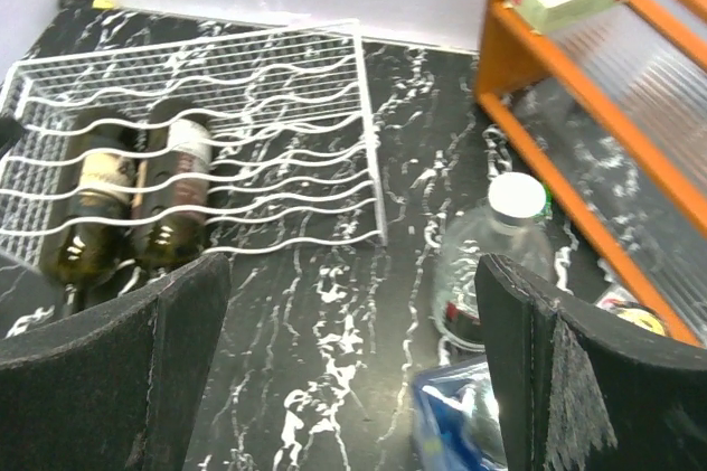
How far would the fingers have to move in a straight line to touch the wine bottle @ x=169, y=238? A rough figure will do. Say it as you would aloud. forty centimetres
